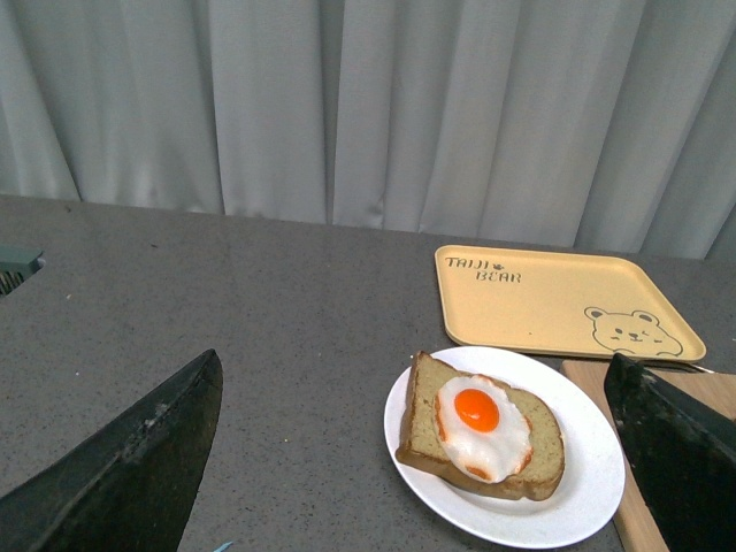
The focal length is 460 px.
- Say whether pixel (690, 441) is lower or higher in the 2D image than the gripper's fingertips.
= lower
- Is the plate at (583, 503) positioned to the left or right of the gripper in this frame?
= right
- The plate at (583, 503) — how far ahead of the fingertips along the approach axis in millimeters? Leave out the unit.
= 140
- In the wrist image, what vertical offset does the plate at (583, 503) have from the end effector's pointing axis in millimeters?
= down: 256
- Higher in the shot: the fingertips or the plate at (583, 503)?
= the fingertips
